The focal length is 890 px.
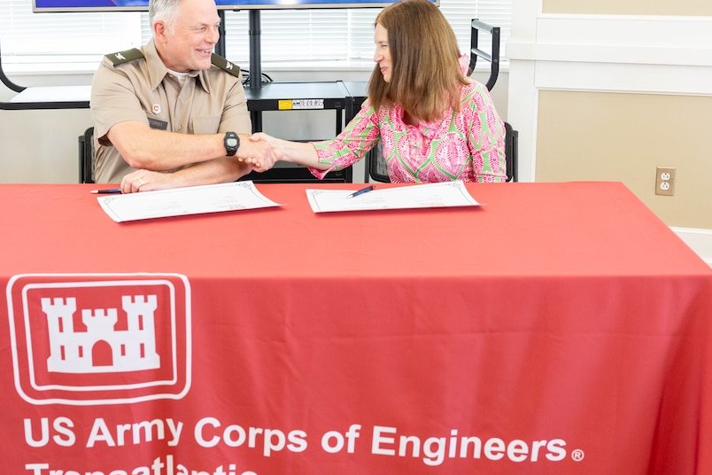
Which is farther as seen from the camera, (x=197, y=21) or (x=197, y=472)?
(x=197, y=21)

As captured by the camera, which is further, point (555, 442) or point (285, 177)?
point (285, 177)

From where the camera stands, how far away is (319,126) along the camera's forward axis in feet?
12.0

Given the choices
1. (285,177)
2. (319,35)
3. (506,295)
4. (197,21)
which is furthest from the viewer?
(319,35)

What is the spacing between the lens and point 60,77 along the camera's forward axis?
11.4ft

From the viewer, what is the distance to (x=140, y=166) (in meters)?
2.24

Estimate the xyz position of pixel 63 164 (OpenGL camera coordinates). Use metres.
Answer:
(-1.19, 0.30, -3.54)

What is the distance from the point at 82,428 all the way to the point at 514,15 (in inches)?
91.6

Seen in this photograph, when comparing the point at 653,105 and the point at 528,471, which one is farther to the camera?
the point at 653,105

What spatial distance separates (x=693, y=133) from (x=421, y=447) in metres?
2.14

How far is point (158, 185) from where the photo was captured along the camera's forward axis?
6.71 ft

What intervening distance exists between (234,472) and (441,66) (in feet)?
3.79

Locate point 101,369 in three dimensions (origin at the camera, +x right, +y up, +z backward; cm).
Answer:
(-43, -22, -147)

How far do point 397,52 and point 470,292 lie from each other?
94 centimetres

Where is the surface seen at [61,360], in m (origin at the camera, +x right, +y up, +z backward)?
(-0.49, -0.21, -1.46)

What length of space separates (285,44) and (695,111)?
162cm

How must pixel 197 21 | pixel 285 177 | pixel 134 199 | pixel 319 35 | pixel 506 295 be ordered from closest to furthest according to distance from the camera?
pixel 506 295, pixel 134 199, pixel 197 21, pixel 285 177, pixel 319 35

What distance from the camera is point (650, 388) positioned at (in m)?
1.53

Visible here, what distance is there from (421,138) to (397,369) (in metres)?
0.95

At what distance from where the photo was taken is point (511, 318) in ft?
4.88

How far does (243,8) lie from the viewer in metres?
3.07

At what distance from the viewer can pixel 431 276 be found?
1461 mm

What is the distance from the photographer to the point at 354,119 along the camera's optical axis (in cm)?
239
